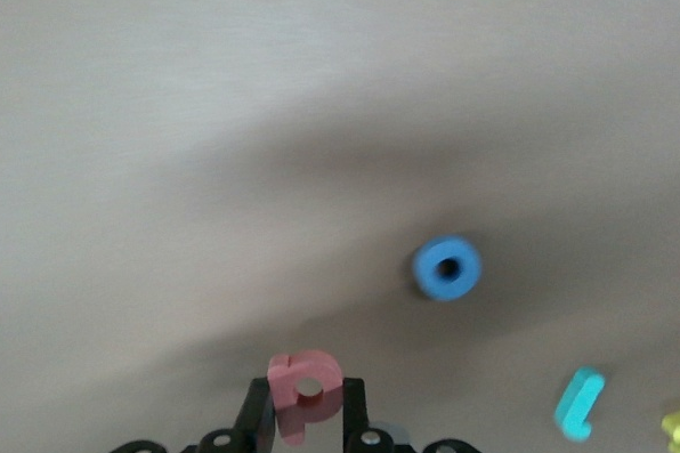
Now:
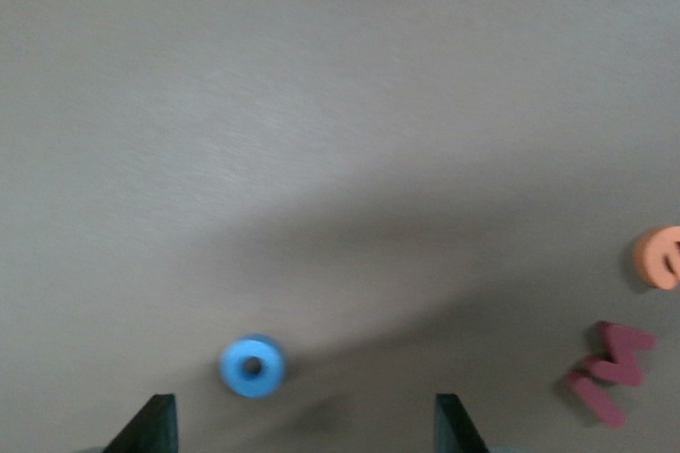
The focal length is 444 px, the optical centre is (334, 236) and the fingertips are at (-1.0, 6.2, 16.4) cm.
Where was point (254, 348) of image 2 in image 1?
[448, 250]
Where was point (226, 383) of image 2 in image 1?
[421, 289]
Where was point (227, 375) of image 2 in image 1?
[422, 278]
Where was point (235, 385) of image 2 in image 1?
[431, 289]
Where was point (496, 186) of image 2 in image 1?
out of view
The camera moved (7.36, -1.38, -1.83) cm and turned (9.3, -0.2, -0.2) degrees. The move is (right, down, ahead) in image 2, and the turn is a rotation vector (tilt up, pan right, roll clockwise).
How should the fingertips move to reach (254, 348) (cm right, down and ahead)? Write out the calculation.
Match in image 1: (448, 250)
Lens distortion: small
Without the rotation = (448, 250) rotated by (-9.3, 0.2, 0.2) degrees = (452, 324)
Disparity in x = 452 - 254 = 198 px
Pixels from centre = 452 - 334 = 118 px
Depth = (focal length * move right - pixels from centre * move ahead) / disparity = (444 * 7.36 - 118 * (-1.83)) / 198 = (3267.84 - (-215.94)) / 198 = 3483.78 / 198 = 17.6 cm
Right of the camera = (x - centre x) * depth / focal length = (254 - 334) * 17.6 / 444 = -3.2 cm
Down from the camera = (y - centre y) * depth / focal length = (348 - 236) * 17.6 / 444 = 4.4 cm
From the fingertips = (right, down, depth) - fingertips = (-3.2, 4.4, 17.6) - (-1.0, 6.2, 16.4) = (-2.2, -1.8, 1.2) cm
Would the fingertips close on that exact spot? maybe
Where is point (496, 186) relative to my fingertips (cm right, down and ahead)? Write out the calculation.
Match in image 1: out of view, so can't triangulate
Depth: about 18.4 cm
Right of the camera = (x - centre x) * depth / focal length = (496 - 334) * 18.4 / 444 = 6.7 cm
Down from the camera = (y - centre y) * depth / focal length = (186 - 236) * 18.4 / 444 = -2.1 cm
From the fingertips = (right, down, depth) - fingertips = (6.7, -2.1, 18.4) - (-1.0, 6.2, 16.4) = (7.7, -8.3, 2.0) cm
Would the fingertips close on that exact spot? no
